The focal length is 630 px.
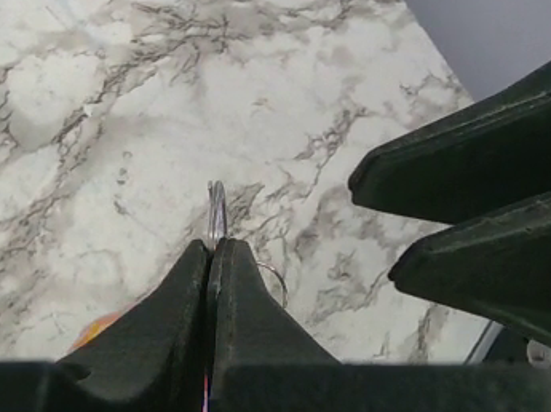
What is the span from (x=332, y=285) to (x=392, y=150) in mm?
307

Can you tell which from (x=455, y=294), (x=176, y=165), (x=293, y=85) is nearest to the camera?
(x=455, y=294)

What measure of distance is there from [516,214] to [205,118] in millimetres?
321

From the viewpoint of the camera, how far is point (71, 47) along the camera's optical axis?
387 mm

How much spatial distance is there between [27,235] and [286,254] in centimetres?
17.4

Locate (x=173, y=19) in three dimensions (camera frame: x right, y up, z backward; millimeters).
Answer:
(-74, 135, -444)

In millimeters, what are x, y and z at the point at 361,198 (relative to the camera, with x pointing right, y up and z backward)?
(21, 2, -155)

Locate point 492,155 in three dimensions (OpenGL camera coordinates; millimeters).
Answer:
(54, 13, -159)

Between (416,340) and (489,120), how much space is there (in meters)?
0.354

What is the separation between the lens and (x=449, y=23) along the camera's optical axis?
655 mm

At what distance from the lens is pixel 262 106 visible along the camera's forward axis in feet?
1.534

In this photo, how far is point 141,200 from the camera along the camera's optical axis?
38.2 centimetres

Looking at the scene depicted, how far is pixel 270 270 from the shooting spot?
422mm

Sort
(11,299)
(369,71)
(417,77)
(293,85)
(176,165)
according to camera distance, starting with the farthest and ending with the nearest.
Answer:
1. (417,77)
2. (369,71)
3. (293,85)
4. (176,165)
5. (11,299)

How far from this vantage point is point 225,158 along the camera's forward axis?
43.1 cm

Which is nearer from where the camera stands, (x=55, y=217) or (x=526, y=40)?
(x=55, y=217)

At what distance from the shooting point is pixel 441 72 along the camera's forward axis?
625 millimetres

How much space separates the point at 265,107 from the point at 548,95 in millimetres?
327

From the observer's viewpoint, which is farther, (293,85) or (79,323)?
(293,85)

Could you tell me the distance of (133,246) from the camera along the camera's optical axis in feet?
1.210

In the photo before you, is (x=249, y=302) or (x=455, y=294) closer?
(x=249, y=302)

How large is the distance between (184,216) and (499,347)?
290 mm

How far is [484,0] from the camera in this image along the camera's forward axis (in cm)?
62.7
